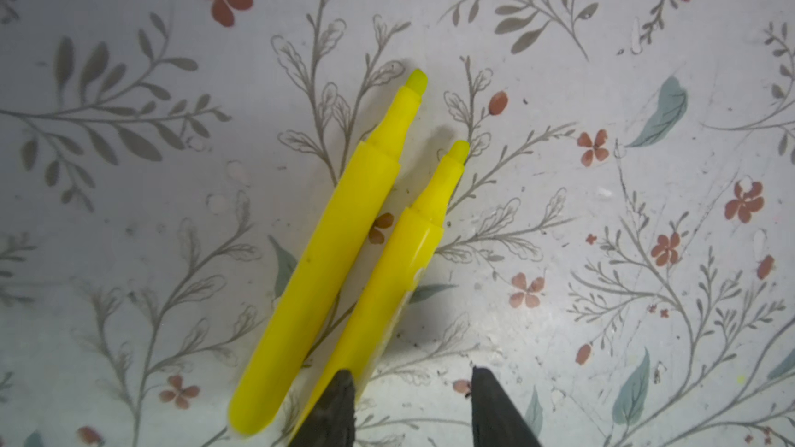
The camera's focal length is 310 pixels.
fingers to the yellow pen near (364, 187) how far About 59mm.
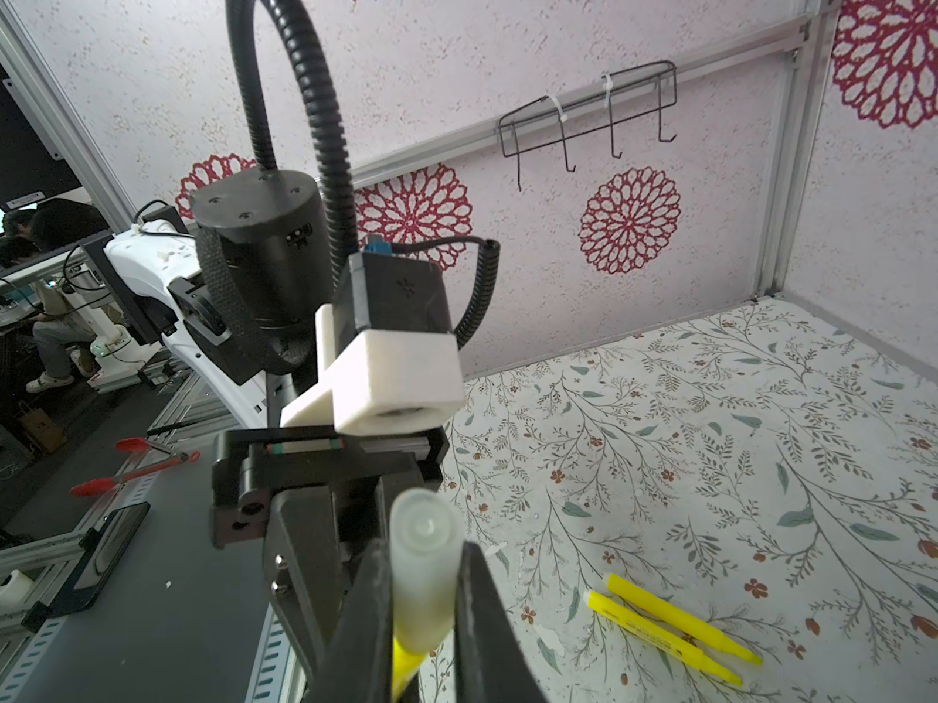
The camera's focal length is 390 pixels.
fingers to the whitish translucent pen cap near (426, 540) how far About 16mm.
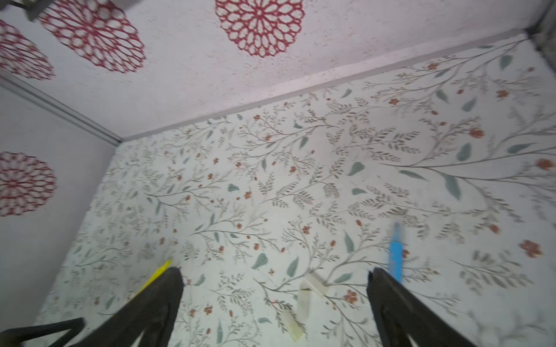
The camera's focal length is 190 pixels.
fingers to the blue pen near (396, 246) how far About 242mm.
